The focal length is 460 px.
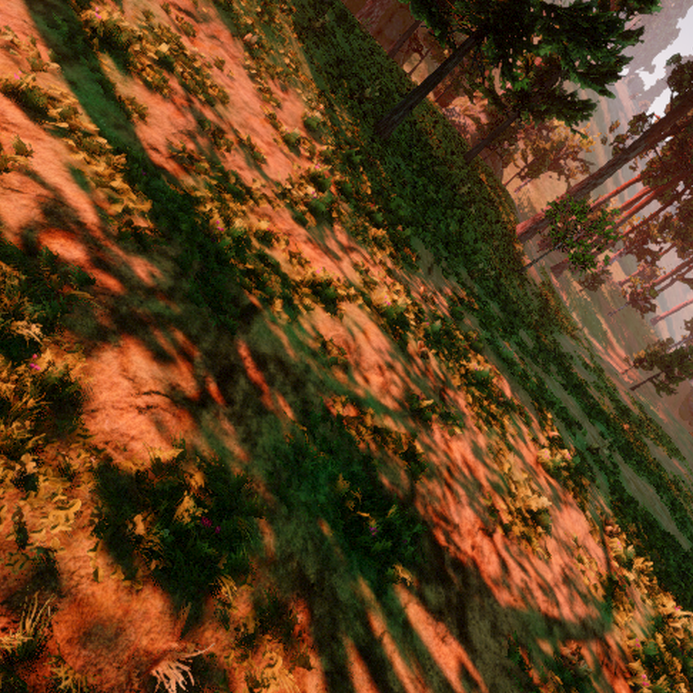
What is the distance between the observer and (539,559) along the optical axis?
821 cm

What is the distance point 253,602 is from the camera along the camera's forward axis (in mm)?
3723

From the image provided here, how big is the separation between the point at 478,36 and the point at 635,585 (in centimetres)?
1644

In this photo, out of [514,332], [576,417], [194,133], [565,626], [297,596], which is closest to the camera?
[297,596]

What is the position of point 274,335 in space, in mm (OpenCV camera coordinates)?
(-1002, -167, 6384)

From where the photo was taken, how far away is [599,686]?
7214 mm

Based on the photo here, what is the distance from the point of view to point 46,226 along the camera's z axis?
4386 millimetres

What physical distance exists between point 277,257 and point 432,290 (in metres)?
6.74

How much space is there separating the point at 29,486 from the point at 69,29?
7.42 metres

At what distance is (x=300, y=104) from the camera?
13027 millimetres

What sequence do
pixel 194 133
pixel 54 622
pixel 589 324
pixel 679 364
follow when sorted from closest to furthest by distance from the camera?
pixel 54 622, pixel 194 133, pixel 679 364, pixel 589 324

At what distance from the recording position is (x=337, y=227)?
35.4 feet

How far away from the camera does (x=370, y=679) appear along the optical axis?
4.23 meters

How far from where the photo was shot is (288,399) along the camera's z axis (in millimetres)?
5746

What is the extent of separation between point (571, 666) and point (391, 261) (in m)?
9.17

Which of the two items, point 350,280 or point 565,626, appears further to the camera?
point 350,280

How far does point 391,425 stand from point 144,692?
4.95m

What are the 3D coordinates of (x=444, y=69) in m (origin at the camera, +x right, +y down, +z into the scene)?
(3.43, -9.75, 15.45)

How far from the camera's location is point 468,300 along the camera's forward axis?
15.7 m

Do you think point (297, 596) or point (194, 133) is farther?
point (194, 133)

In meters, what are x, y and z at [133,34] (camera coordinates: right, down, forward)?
(-3.95, -5.80, 8.24)

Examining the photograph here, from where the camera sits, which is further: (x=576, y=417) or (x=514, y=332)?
(x=514, y=332)

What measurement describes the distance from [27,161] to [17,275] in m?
1.94
